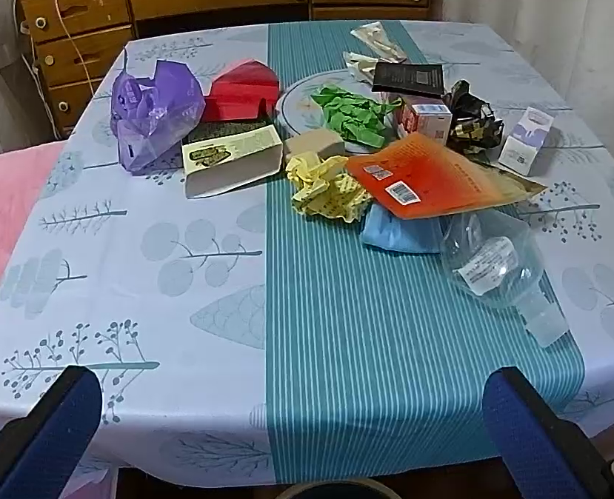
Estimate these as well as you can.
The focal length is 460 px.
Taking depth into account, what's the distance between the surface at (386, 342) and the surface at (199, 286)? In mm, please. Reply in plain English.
The segment joining the surface at (386, 342) and the surface at (199, 286) has a length of 142 mm.
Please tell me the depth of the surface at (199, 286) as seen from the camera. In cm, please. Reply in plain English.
From the viewpoint of this photo, the surface at (199, 286) is 33.5 cm away.
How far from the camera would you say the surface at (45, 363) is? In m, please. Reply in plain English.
In this image, the depth of the surface at (45, 363) is roughly 0.286 m.
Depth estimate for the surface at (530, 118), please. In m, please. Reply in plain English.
The depth of the surface at (530, 118) is 0.434 m.
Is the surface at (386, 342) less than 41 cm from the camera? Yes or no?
yes
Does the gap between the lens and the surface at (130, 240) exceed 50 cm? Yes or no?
no
